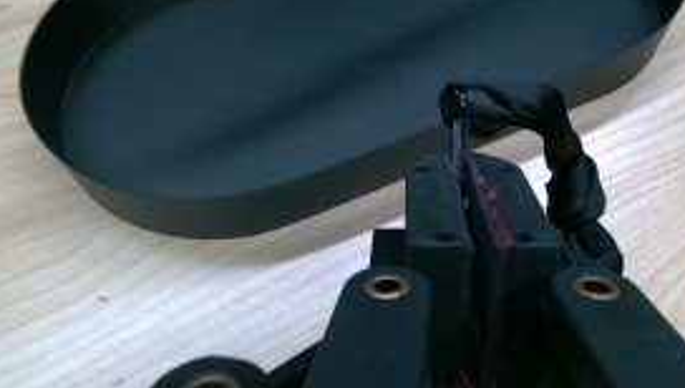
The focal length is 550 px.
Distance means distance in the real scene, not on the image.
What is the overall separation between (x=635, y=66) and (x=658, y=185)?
5.6 centimetres

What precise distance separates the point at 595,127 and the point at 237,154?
0.501ft

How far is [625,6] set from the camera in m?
0.261

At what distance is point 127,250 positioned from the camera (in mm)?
212

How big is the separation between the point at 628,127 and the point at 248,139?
0.164 metres

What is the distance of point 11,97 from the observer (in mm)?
255

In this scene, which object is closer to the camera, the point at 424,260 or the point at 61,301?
the point at 424,260

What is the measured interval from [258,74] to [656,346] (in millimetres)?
218

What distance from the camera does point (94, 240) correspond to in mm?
215

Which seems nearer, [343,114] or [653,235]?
[653,235]

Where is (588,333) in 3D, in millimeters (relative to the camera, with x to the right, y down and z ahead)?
(28, 16, 61)

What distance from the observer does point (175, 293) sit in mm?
202

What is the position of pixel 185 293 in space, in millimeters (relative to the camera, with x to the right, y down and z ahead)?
(-54, 35, 201)

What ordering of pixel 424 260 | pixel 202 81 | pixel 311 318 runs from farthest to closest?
pixel 202 81, pixel 311 318, pixel 424 260

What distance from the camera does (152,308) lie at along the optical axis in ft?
0.654

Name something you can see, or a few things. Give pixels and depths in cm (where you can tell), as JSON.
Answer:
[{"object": "black oval tray", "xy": [250, 81], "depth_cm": 24.9}, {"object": "black fabric tie", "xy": [557, 162]}]

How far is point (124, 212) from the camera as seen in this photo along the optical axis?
208 mm

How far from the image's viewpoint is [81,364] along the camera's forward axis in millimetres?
191
